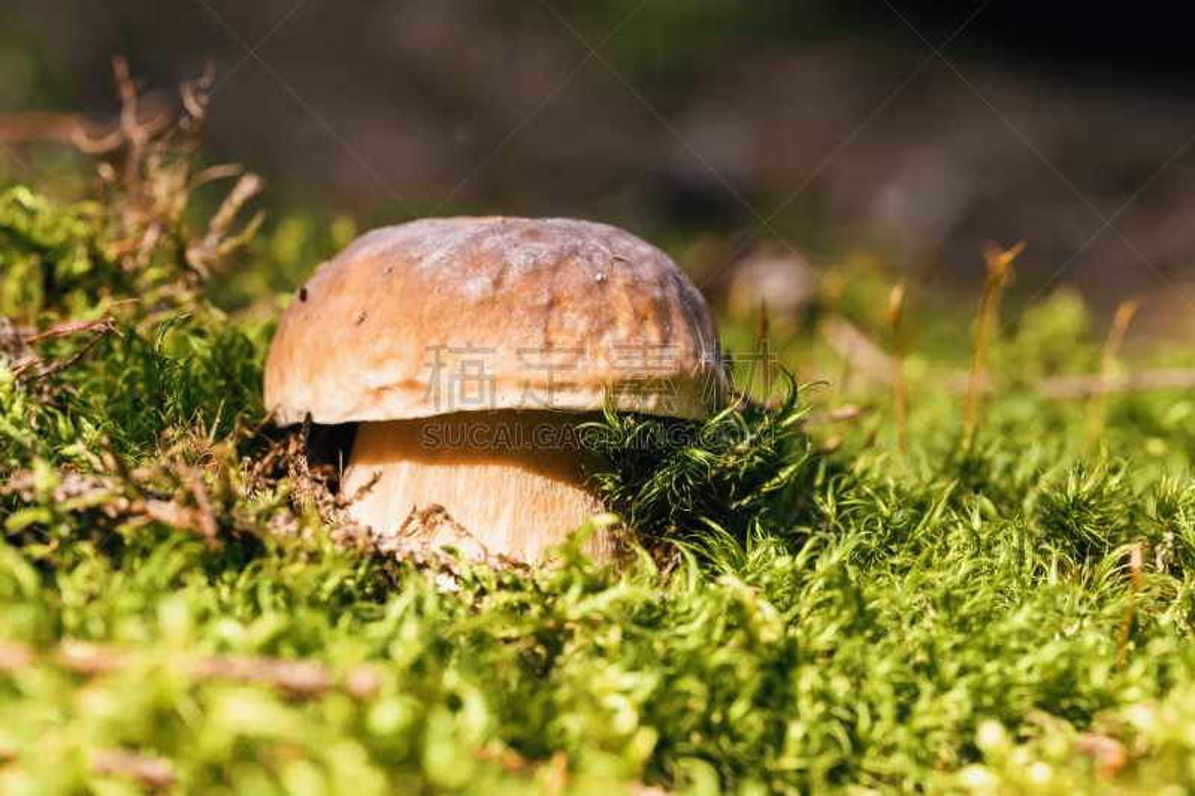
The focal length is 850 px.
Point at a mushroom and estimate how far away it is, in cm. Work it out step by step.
Position in the image: (490, 369)
Edge pixels: (266, 392), (719, 342)
Span in the image = sqrt((719 - 266)**2 + (392 - 342)**2) = 456 px
True span ~ 6.5 cm
Distance from the camera = focal length * true span / span in the image = 850 * 6.5 / 456 = 12.1 cm
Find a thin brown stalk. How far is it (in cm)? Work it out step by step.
Position in the image: (985, 312)
Edge pixels: (964, 426), (1001, 251)
Span in the image = sqrt((1001 - 964)**2 + (426 - 251)**2) = 179 px
True span ~ 3.3 cm
Distance from the camera = focal length * true span / span in the image = 850 * 3.3 / 179 = 15.7 cm
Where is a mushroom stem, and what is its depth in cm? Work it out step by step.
Position in the image: (481, 478)
Edge pixels: (350, 460), (601, 502)
Span in the image = sqrt((601 - 350)**2 + (502 - 460)**2) = 254 px
True span ~ 3.8 cm
Distance from the camera = focal length * true span / span in the image = 850 * 3.8 / 254 = 12.7 cm
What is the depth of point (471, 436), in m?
0.127
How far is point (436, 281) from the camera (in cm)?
11.7
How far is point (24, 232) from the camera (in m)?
0.159
